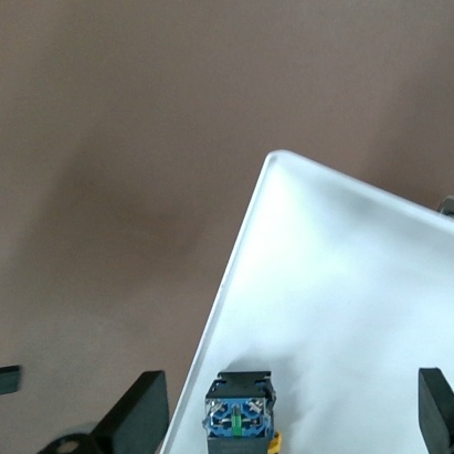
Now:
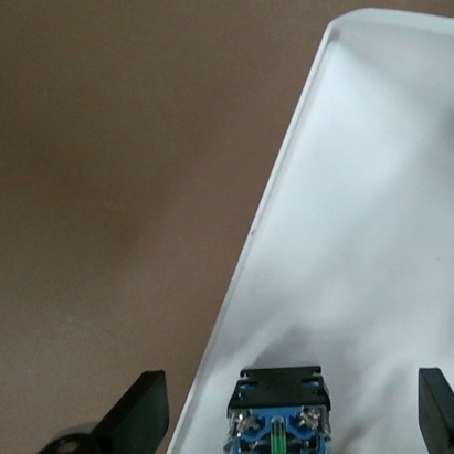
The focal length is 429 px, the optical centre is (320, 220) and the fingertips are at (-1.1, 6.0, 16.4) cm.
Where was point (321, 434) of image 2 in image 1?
[263, 416]
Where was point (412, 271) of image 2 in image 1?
[332, 310]
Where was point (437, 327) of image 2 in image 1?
[350, 348]
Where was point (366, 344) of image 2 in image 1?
[301, 357]
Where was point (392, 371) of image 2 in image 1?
[320, 376]
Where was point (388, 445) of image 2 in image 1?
[318, 426]
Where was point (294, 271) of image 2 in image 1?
[253, 309]
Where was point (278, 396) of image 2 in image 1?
[237, 391]
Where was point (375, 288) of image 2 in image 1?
[306, 321]
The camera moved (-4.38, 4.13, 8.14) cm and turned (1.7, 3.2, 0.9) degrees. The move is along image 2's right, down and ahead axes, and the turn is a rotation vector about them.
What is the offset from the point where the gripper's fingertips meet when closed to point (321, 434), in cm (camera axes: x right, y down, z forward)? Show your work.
Same point in image 1: (263, 416)
Lens distortion: small
With the camera's turn undone = (263, 416) rotated by (-1.7, -3.2, -0.9) degrees = (241, 435)
Disparity in x = 241 - 321 = -80 px
Pixels from centre = 241 - 320 = -79 px
Depth = (focal length * move right - pixels from centre * move ahead) / disparity = (429 * (-4.38) - (-79) * 8.14) / (-80) = (-1879.02 - (-643.06)) / (-80) = -1235.96 / (-80) = 15.4 cm
Right of the camera = (x - centre x) * depth / focal length = (321 - 320) * 15.4 / 429 = 0.0 cm
Down from the camera = (y - centre y) * depth / focal length = (434 - 220) * 15.4 / 429 = 7.7 cm
Offset = (right, down, depth) - fingertips = (0.0, 7.7, 15.4) - (-1.1, 6.0, 16.4) = (1.1, 1.7, -1.0) cm
Between the fingers? maybe
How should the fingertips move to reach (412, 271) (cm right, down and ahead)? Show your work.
Same point in image 1: (332, 310)
Lens distortion: small
With the camera's turn undone = (332, 310) rotated by (-1.7, -3.2, -0.9) degrees = (310, 323)
Disparity in x = 310 - 412 = -102 px
Pixels from centre = 310 - 320 = -10 px
Depth = (focal length * move right - pixels from centre * move ahead) / disparity = (429 * (-4.38) - (-10) * 8.14) / (-102) = (-1879.02 - (-81.4)) / (-102) = -1797.62 / (-102) = 17.6 cm
Right of the camera = (x - centre x) * depth / focal length = (412 - 320) * 17.6 / 429 = 3.8 cm
Down from the camera = (y - centre y) * depth / focal length = (271 - 220) * 17.6 / 429 = 2.1 cm
Offset = (right, down, depth) - fingertips = (3.8, 2.1, 17.6) - (-1.1, 6.0, 16.4) = (4.9, -3.9, 1.2) cm
Between the fingers? no
